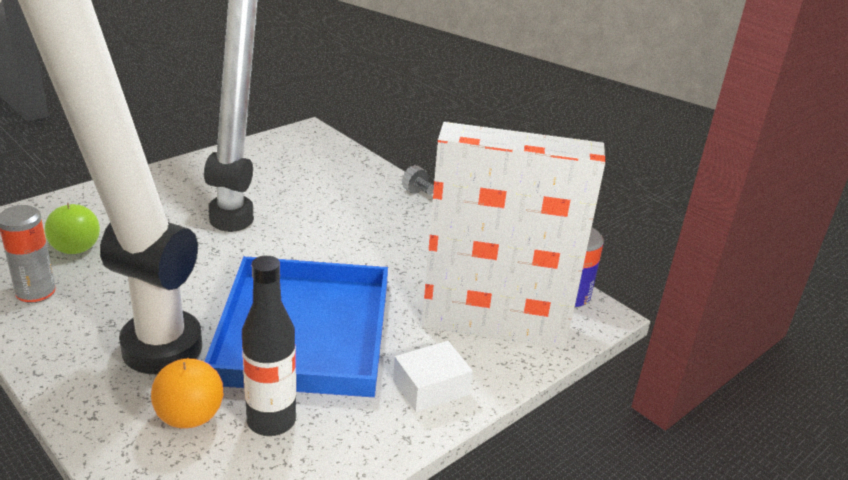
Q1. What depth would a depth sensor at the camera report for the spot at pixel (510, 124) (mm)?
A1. From where the picture was taken, the spot at pixel (510, 124) is about 3696 millimeters away.

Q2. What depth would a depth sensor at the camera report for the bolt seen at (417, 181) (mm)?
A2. From where the picture was taken, the bolt seen at (417, 181) is about 1496 millimeters away.

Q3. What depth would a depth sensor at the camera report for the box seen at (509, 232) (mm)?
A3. From where the picture was taken, the box seen at (509, 232) is about 1093 millimeters away.

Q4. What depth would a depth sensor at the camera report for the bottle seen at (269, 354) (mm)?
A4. From where the picture was taken, the bottle seen at (269, 354) is about 936 millimeters away.

